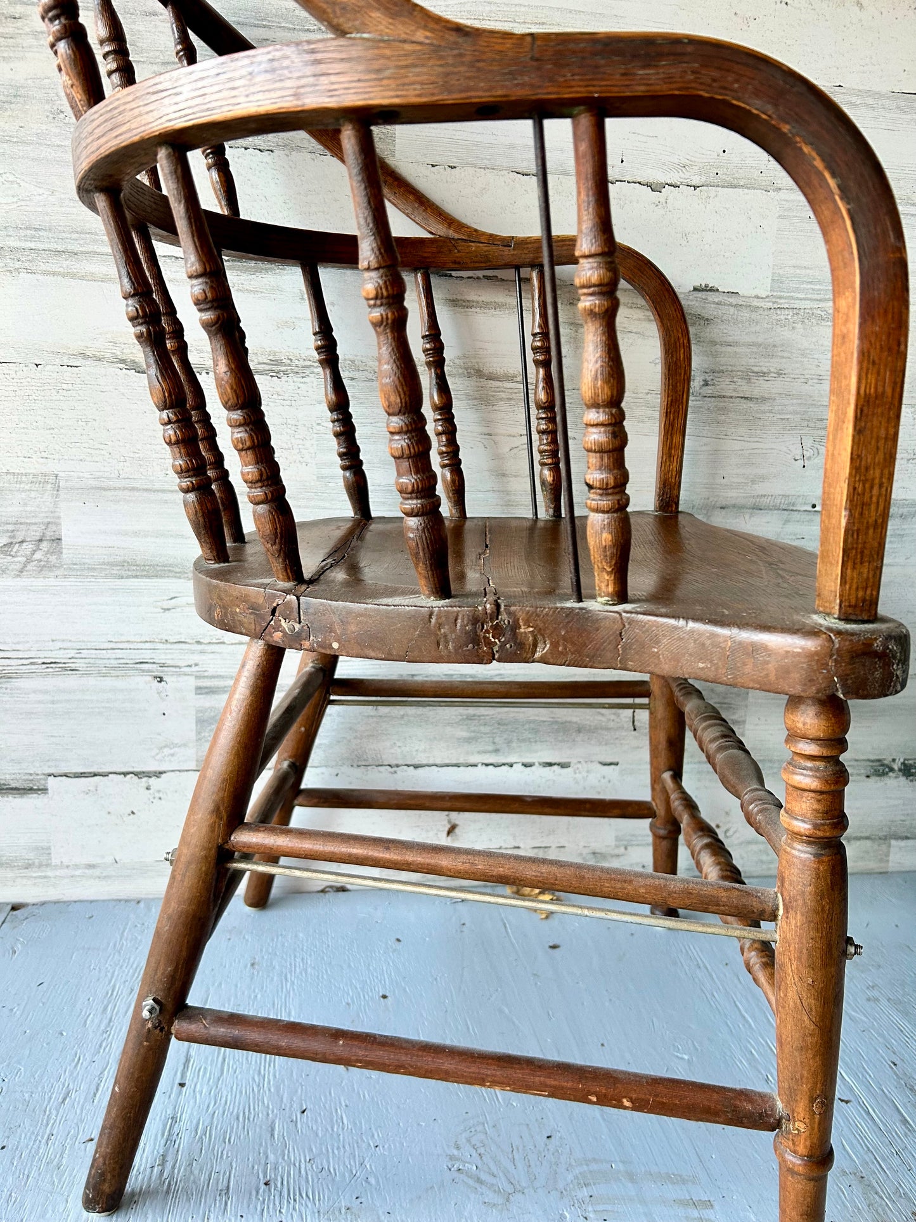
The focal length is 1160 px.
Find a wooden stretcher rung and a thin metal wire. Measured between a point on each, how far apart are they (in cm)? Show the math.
Wooden stretcher rung: at (480, 1070), depth ≈ 73.2 cm
Thin metal wire: at (504, 900), depth ≈ 73.1 cm
Gap across the image ≈ 10.8 cm
Depth gap = 73.2 − 73.1 = 0.1 cm
Total distance = √(gap across the image² + depth gap²) = √(10.8² + 0.1²) = 10.8 cm
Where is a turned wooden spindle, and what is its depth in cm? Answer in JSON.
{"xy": [602, 363], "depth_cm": 62.5}
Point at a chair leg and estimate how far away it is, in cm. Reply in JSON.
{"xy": [186, 919], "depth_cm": 77.3}
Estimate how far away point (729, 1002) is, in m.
1.02
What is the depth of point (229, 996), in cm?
101.4
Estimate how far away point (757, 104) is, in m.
0.60
